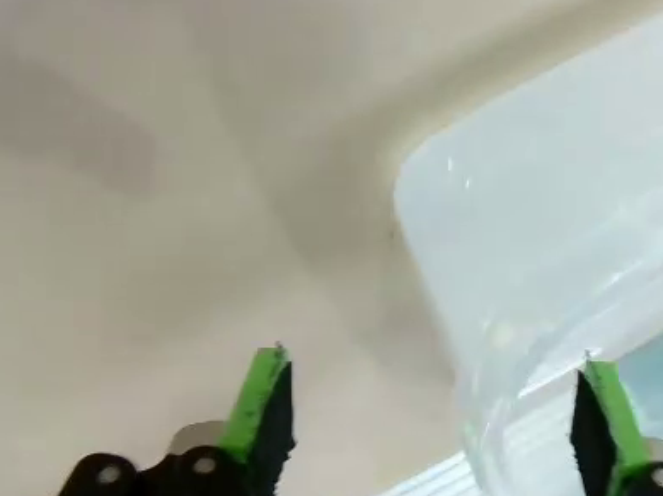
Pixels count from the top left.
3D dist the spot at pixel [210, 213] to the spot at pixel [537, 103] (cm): 11.2
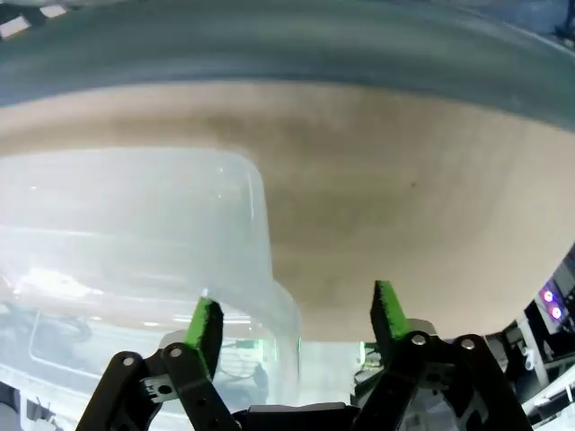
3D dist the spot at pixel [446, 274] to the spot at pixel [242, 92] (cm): 19.2
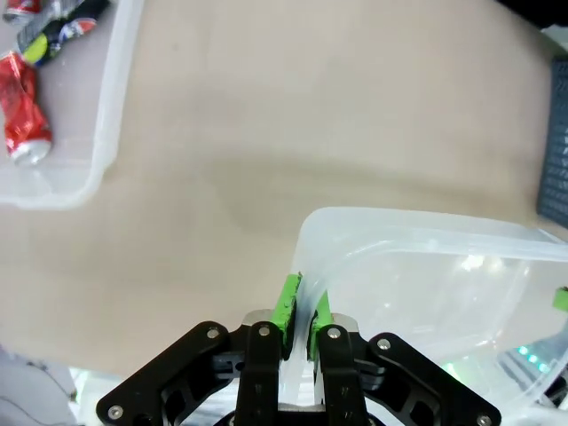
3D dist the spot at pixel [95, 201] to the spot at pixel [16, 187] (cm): 12.0
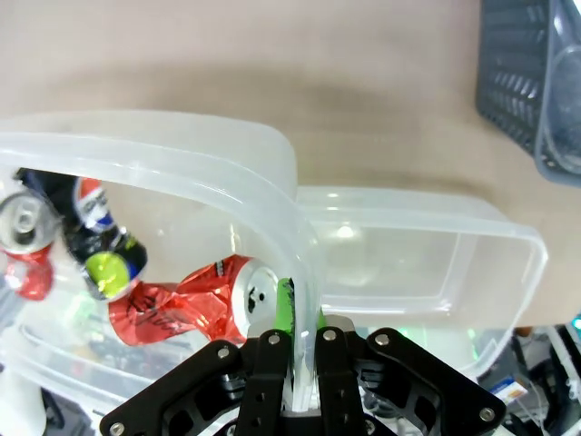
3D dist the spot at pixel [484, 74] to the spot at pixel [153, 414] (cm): 31.7
